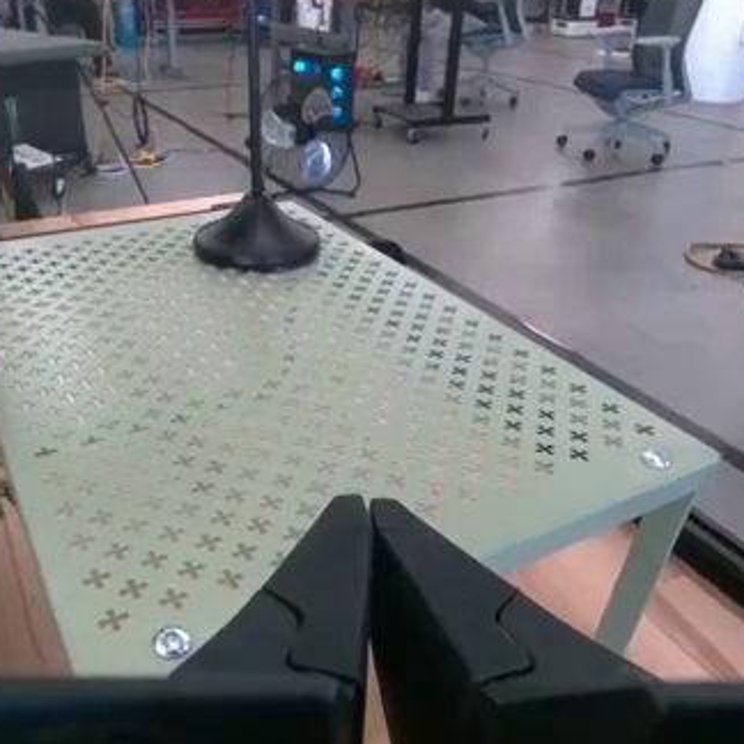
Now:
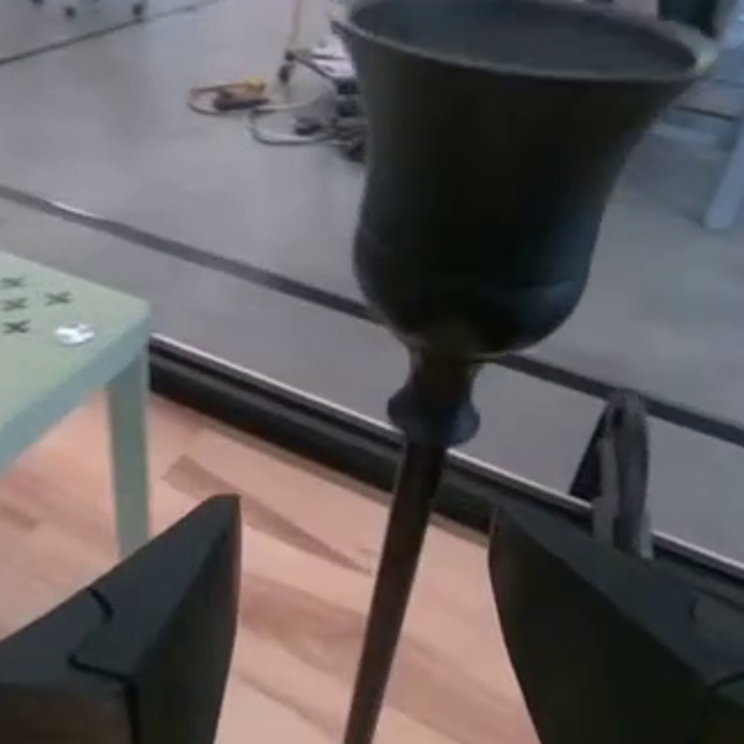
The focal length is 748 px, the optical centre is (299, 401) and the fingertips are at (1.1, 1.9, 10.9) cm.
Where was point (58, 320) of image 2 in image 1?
[645, 445]
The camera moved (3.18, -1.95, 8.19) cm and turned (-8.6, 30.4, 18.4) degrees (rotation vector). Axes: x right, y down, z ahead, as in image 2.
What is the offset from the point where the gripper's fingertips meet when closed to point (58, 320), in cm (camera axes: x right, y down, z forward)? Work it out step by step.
Same point in image 1: (645, 445)
Lens distortion: small
With the camera's turn undone = (645, 445) rotated by (8.6, -30.4, -18.4) degrees = (212, 291)
Parallax in x = 212 - 58 = 154 px
Pixels from centre = 212 - 299 = -87 px
Depth = (focal length * move right - pixels from centre * move ahead) / parallax = (748 * 3.18 - (-87) * 8.19) / 154 = (2378.64 - (-712.53)) / 154 = 3091.17 / 154 = 20.1 cm
Right of the camera = (x - centre x) * depth / focal length = (58 - 299) * 20.1 / 748 = -6.5 cm
Down from the camera = (y - centre y) * depth / focal length = (320 - 401) * 20.1 / 748 = -2.2 cm
Offset = (right, down, depth) - fingertips = (-6.5, -2.2, 20.1) - (1.1, 1.9, 10.9) = (-7.6, -4.1, 9.2) cm
Would closing now pinch that exact spot? no
